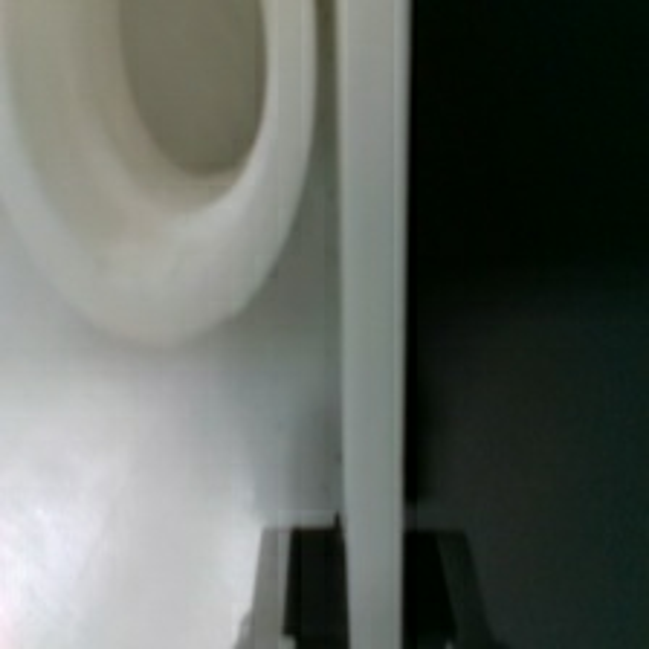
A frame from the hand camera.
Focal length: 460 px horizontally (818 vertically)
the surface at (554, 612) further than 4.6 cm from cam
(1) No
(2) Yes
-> (2)
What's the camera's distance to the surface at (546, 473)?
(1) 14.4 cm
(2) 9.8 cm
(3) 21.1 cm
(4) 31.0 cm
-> (2)
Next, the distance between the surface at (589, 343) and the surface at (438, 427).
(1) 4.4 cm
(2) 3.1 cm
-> (2)
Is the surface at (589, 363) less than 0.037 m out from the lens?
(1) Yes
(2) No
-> (2)
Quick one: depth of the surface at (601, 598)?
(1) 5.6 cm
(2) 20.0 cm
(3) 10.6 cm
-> (3)
